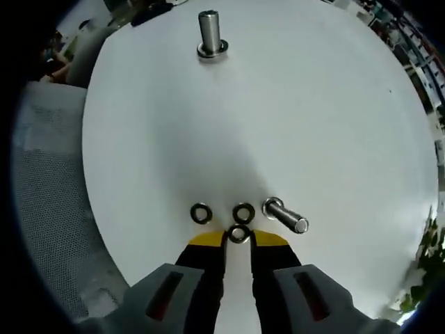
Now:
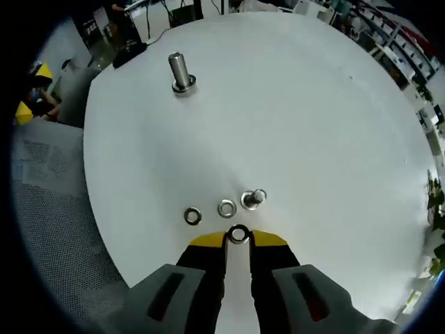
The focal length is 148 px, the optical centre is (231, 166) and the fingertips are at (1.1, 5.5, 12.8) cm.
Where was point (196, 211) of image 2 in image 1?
[206, 208]
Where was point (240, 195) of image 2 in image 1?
[262, 200]
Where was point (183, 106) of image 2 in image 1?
[209, 76]
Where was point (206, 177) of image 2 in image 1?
[225, 171]
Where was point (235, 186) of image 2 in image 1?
[258, 190]
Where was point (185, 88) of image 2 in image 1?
[214, 54]
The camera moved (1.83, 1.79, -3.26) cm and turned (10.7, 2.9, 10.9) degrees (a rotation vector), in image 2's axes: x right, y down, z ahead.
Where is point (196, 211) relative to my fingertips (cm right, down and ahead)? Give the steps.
In image 1: (206, 208)
Lens distortion: small
Corrected for the turn = (206, 208) rotated by (-10.7, -2.9, -10.9) degrees = (208, 246)
Disparity in y = 246 - 211 = 35 px
Pixels from centre = 246 - 166 = 80 px
Depth = (focal length * move down - pixels from centre * move ahead) / disparity = (148 * 1.79 - 80 * (-3.26)) / 35 = (264.92 - (-260.8)) / 35 = 525.72 / 35 = 15.0 cm
Right of the camera ≈ -3.7 cm
Down from the camera ≈ 4.9 cm
Offset = (right, down, depth) - fingertips = (-3.7, 4.9, 15.0) - (1.1, 5.5, 12.8) = (-4.8, -0.6, 2.2) cm
Between the fingers? no
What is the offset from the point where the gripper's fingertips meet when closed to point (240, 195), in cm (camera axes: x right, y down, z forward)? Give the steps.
In image 1: (262, 200)
Lens distortion: small
Corrected for the turn = (262, 200) rotated by (-10.7, -2.9, -10.9) degrees = (265, 224)
Disparity in y = 224 - 195 = 29 px
Pixels from centre = 224 - 166 = 58 px
Depth = (focal length * move down - pixels from centre * move ahead) / disparity = (148 * 1.79 - 58 * (-3.26)) / 29 = (264.92 - (-189.08)) / 29 = 454 / 29 = 15.7 cm
Right of the camera = (x - centre x) * depth / focal length = (240 - 231) * 15.7 / 148 = 1.0 cm
Down from the camera = (y - centre y) * depth / focal length = (195 - 166) * 15.7 / 148 = 3.1 cm
Offset = (right, down, depth) - fingertips = (1.0, 3.1, 15.7) - (1.1, 5.5, 12.8) = (-0.1, -2.4, 2.9) cm
Between the fingers? no
